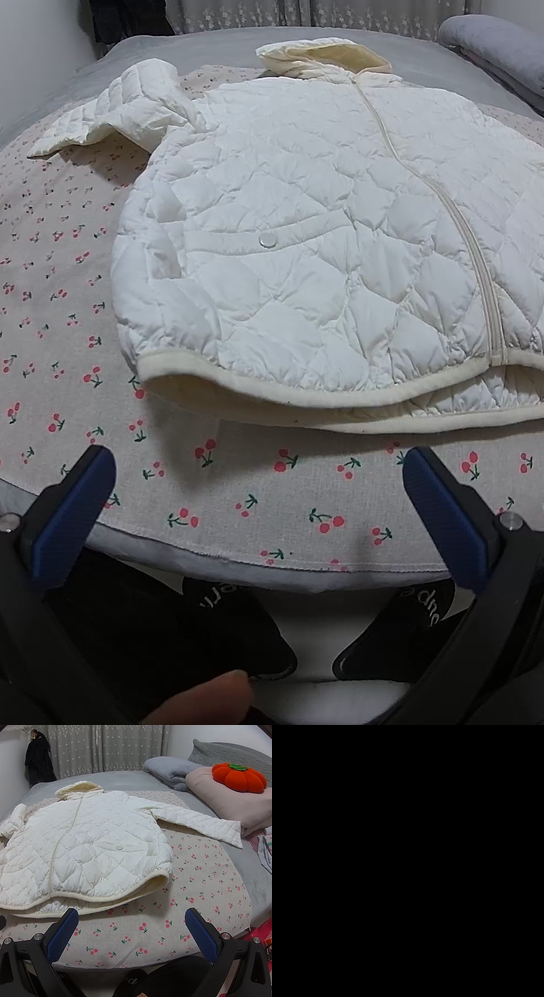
What's the z-distance of the jacket at (81,850) from the camera? Tell me briefly. It's 9.7 inches away.
Which would the camera see as farther away: the straight sleeve at (200,823) or point (22,854)? Tell me briefly. Farther: the straight sleeve at (200,823)
How far is point (156,913) from me, looking through this camera? Tell me briefly. It's roughly 8.6 inches from the lens.
In terms of distance from the camera, does point (73,770) exceed point (201,880)? Yep.
Give the depth of point (234,930) relative to the camera. Tell me briefly. Around 7.4 inches.
Tell me the distance from the viewpoint to point (42,890). Tell me briefly. It's about 7.2 inches away.
What's the camera depth reading for point (236,873)? Tell me briefly. Depth: 11.5 inches.
